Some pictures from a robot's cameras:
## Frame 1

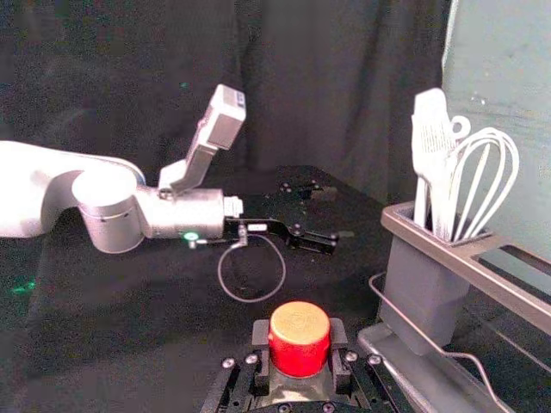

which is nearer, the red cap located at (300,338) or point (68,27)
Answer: The red cap located at (300,338)
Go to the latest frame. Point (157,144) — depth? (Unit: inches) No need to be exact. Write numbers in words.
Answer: Twenty-nine inches
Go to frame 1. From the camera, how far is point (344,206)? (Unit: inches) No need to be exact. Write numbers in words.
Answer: Twenty-six inches
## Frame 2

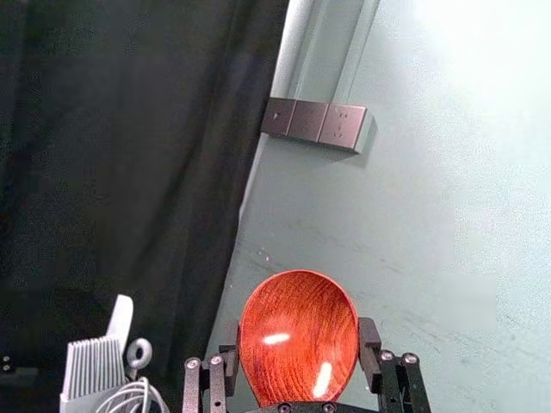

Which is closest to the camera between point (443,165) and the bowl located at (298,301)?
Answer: The bowl located at (298,301)
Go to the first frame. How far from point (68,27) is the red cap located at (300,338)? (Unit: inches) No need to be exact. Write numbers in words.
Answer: Twenty-eight inches
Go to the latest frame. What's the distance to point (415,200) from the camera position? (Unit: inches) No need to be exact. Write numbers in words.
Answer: Twenty-five inches
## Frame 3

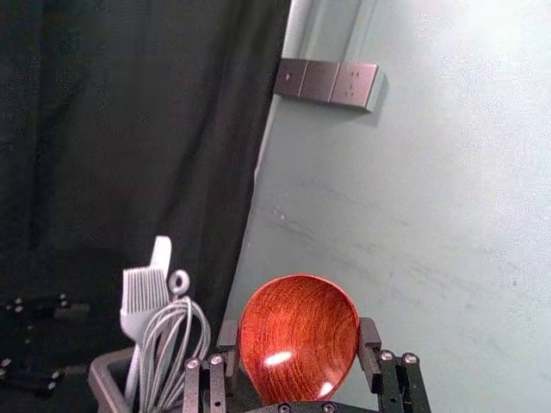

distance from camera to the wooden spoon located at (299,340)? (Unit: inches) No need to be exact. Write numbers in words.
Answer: Six inches
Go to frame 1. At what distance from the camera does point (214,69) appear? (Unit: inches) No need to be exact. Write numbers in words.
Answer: Twenty-eight inches
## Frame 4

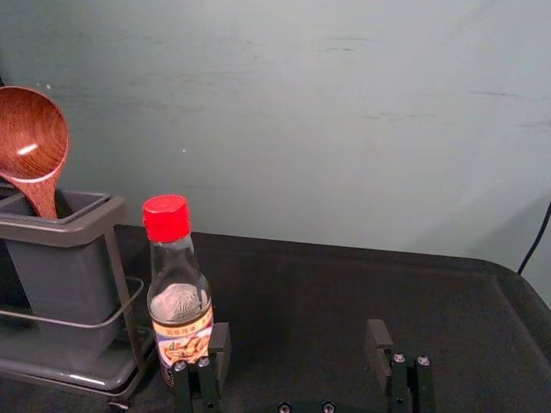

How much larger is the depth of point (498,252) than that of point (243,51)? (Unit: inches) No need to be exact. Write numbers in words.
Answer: Five inches
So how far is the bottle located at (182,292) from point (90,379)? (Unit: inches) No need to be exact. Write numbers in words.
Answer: Five inches
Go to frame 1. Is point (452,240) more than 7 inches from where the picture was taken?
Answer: Yes
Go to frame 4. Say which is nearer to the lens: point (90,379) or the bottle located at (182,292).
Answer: The bottle located at (182,292)
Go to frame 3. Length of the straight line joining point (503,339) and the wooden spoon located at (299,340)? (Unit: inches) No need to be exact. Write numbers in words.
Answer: Twenty-three inches
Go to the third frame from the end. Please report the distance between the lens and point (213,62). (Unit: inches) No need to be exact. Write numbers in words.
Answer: Thirty inches
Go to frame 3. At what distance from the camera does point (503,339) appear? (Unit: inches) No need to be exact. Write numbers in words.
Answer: Twenty-three inches
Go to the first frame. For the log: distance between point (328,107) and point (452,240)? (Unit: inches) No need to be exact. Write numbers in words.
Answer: Twenty-four inches
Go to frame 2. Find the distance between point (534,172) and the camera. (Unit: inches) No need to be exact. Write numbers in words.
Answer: Twenty-one inches
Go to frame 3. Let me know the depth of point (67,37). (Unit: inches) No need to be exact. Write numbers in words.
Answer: Twenty-four inches
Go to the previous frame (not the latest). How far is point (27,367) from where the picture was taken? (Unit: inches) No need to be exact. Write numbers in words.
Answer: Thirteen inches
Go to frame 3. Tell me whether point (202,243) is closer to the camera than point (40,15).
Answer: No
